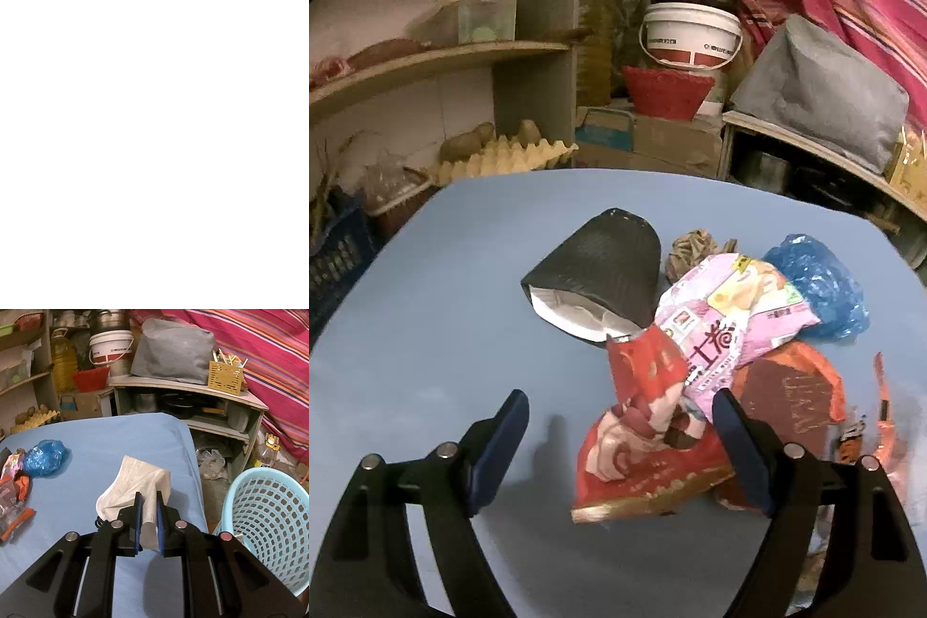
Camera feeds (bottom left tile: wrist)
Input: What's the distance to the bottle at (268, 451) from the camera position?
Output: 29.4 in
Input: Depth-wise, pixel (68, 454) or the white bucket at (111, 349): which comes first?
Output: pixel (68, 454)
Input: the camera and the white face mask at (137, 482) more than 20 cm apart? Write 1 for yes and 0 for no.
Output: 0
